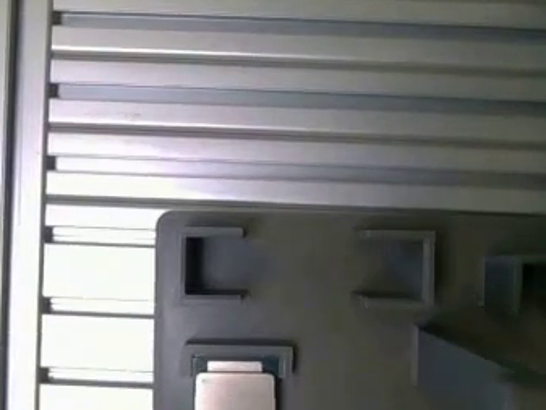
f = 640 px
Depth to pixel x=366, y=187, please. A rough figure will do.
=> 36 cm
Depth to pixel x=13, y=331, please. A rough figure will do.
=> 34 cm
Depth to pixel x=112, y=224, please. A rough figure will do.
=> 35 cm
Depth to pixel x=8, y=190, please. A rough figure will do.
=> 35 cm
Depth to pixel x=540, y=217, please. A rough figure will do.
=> 36 cm
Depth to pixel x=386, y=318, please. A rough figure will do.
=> 35 cm
